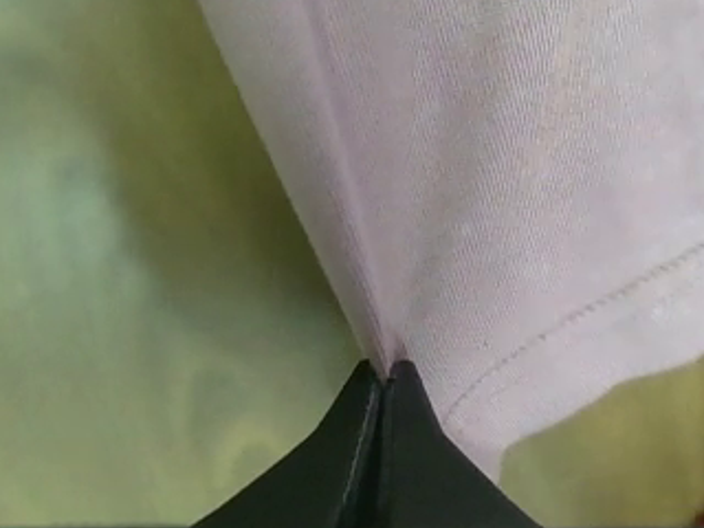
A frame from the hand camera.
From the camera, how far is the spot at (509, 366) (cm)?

About 16.6 cm from the camera.

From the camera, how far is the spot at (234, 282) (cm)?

About 15.1 cm from the camera.

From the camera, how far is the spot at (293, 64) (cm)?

About 12.9 cm from the camera.

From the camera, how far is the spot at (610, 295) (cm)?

About 16.5 cm from the camera.

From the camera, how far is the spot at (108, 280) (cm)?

About 14.6 cm from the camera.

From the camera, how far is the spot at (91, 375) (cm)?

About 15.6 cm from the camera.

